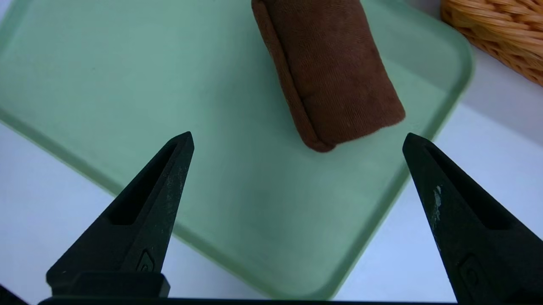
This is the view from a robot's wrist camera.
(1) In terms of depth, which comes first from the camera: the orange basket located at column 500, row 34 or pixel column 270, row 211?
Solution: The orange basket located at column 500, row 34 is in front.
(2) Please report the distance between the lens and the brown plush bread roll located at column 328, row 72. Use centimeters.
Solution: I'd say 17.7 centimeters.
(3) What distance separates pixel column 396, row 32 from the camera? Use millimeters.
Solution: Depth: 234 millimeters.
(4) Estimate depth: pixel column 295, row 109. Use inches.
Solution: Pixel column 295, row 109 sits about 7.4 inches away.
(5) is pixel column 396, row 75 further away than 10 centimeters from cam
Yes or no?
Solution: Yes
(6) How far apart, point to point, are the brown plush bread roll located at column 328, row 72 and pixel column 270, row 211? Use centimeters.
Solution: Around 12.8 centimeters.
